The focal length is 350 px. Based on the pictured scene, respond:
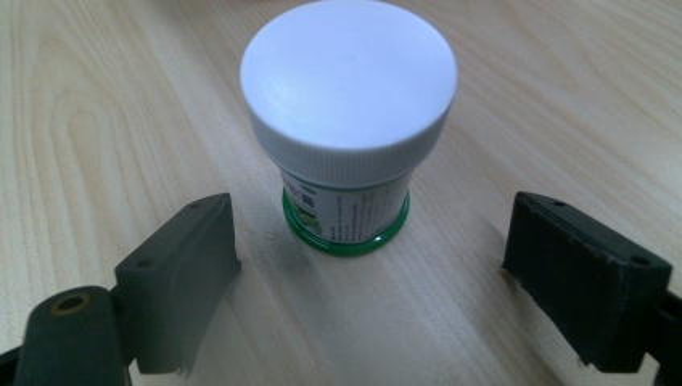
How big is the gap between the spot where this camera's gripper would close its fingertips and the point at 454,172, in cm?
3.3

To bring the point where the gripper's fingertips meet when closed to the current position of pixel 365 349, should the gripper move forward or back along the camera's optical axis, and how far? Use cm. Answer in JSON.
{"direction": "back", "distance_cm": 2.0}

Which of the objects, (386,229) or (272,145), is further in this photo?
(386,229)

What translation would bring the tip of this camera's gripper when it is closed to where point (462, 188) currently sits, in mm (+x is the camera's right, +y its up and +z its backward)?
(31, 8, -3)

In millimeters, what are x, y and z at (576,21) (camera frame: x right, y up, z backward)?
(106, 77, -156)

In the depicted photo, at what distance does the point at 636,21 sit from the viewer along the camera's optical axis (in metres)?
0.156

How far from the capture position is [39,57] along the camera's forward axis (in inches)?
5.74

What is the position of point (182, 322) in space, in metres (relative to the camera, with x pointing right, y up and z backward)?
(-0.029, -0.024, -0.064)

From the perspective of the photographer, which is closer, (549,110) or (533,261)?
(533,261)

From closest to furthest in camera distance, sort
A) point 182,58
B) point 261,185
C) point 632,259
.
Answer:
1. point 632,259
2. point 261,185
3. point 182,58

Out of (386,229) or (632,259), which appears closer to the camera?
(632,259)

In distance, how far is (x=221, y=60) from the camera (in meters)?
0.145

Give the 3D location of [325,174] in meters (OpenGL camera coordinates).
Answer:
(-0.003, 0.003, -0.062)

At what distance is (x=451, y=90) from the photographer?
0.204 feet

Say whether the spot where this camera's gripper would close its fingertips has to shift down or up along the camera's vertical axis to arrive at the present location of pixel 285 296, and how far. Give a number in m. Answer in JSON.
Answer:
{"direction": "down", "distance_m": 0.023}

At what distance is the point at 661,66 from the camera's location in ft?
0.466

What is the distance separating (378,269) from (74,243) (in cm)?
9.3

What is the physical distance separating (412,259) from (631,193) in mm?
77

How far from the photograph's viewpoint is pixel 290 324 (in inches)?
3.75

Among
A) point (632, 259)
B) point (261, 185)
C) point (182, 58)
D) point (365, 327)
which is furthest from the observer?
point (182, 58)

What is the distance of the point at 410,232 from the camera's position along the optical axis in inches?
4.26

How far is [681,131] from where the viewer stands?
0.126 metres

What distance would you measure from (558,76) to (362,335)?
0.417 ft

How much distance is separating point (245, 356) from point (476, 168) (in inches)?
3.65

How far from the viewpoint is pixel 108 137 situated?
126 mm

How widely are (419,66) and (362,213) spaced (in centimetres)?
3.4

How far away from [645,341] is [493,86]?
0.103 m
